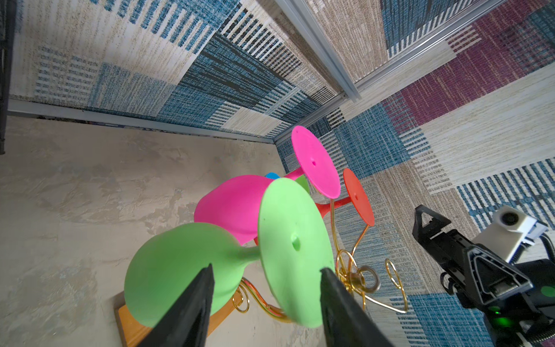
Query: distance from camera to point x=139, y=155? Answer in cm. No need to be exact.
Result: 41
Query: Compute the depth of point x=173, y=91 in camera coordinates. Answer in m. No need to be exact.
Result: 0.44
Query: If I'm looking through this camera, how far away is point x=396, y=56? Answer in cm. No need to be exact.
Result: 65
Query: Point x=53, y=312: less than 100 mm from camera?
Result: No
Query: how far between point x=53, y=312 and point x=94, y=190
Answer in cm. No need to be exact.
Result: 16
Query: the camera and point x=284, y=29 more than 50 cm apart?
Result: No
